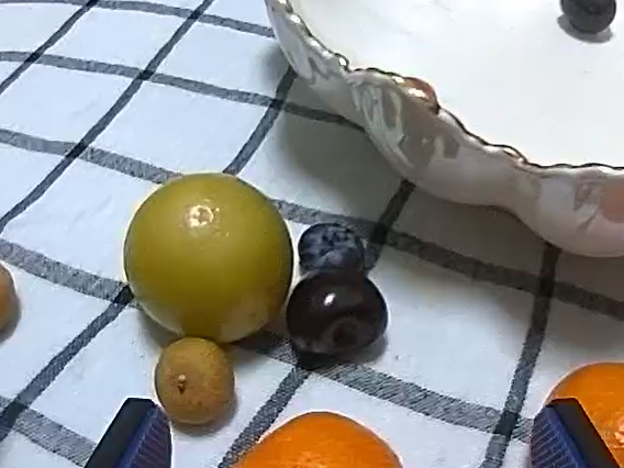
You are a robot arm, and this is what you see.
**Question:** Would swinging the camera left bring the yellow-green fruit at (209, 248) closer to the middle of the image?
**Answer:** yes

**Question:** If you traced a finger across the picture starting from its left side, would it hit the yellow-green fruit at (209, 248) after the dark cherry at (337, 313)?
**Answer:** no

